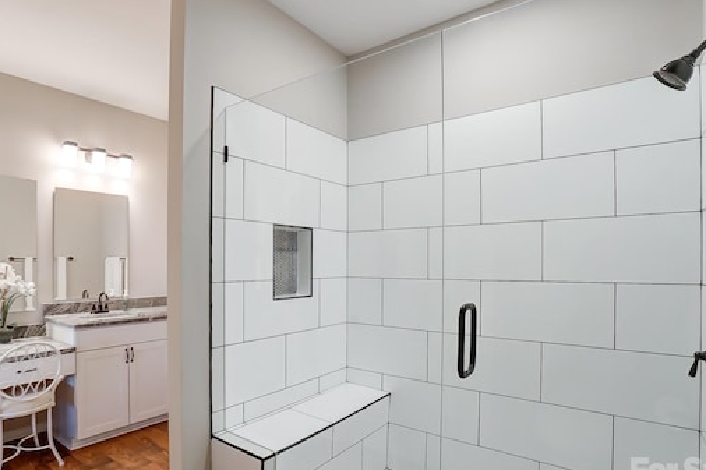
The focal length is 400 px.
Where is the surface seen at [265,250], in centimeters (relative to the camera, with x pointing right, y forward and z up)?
(-44, 198, -8)

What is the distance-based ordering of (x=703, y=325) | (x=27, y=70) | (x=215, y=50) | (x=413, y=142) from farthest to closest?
(x=27, y=70), (x=413, y=142), (x=215, y=50), (x=703, y=325)

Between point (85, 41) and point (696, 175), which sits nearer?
point (696, 175)

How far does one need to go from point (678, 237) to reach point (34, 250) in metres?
3.89

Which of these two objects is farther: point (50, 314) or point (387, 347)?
point (50, 314)

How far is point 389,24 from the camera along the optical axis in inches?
90.5

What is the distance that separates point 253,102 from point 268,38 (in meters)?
0.40

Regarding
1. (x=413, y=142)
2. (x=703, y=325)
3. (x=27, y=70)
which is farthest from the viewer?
(x=27, y=70)

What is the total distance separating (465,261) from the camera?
1989 mm

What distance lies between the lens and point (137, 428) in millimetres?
2997

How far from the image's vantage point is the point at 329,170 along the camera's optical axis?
234cm

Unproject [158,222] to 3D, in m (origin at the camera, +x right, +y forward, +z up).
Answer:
(-1.89, 3.76, 0.12)

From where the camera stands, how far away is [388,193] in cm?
226

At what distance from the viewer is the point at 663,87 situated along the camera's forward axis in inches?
63.2

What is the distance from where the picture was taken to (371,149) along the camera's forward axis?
2364mm

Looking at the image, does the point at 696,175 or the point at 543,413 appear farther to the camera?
the point at 543,413

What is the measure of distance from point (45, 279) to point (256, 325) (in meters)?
2.20

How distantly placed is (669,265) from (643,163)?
1.32 feet

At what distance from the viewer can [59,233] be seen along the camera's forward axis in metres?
3.04

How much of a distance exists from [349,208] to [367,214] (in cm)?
13

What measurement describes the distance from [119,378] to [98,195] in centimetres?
154

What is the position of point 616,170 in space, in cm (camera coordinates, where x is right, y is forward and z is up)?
(106, 171, 26)

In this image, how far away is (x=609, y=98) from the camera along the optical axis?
1747 mm
